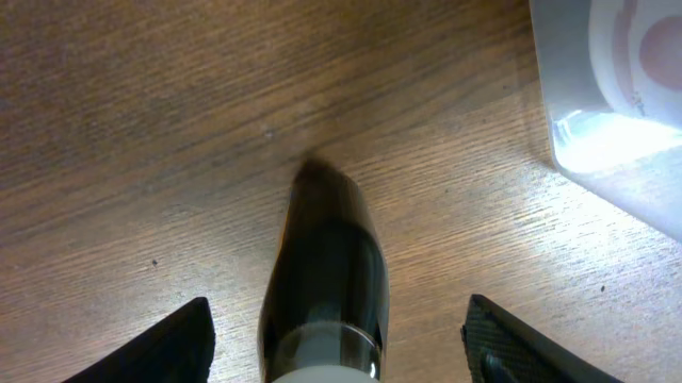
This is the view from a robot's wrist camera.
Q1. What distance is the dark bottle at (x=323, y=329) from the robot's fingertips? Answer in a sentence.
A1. From the end effector fingertips to the dark bottle at (x=323, y=329) it is 2.4 centimeters.

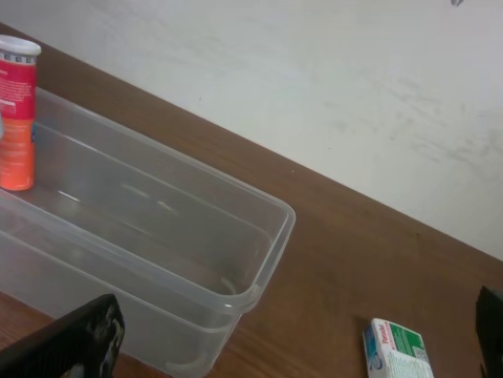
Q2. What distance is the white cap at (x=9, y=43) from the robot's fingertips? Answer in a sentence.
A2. From the end effector fingertips to the white cap at (x=9, y=43) it is 31.9 centimeters.

